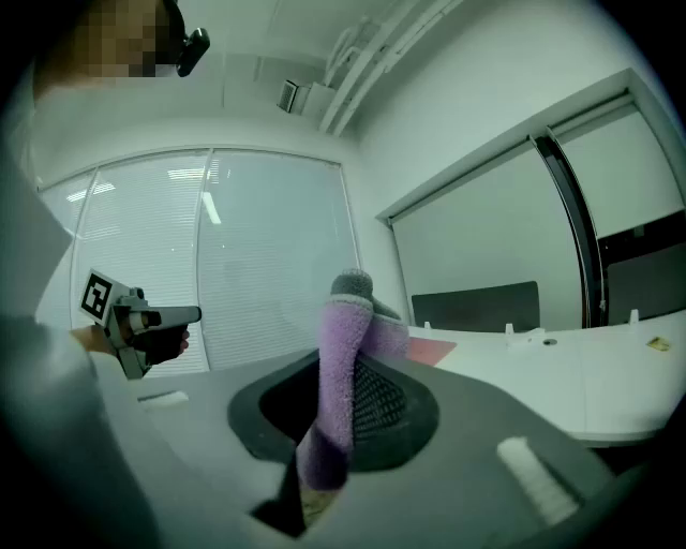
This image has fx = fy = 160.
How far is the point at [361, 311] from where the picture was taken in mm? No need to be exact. 92 mm
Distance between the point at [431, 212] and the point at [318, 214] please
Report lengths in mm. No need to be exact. 949 mm
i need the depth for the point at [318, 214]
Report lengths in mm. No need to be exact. 1342 mm
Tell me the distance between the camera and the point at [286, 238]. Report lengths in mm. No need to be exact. 1180 mm
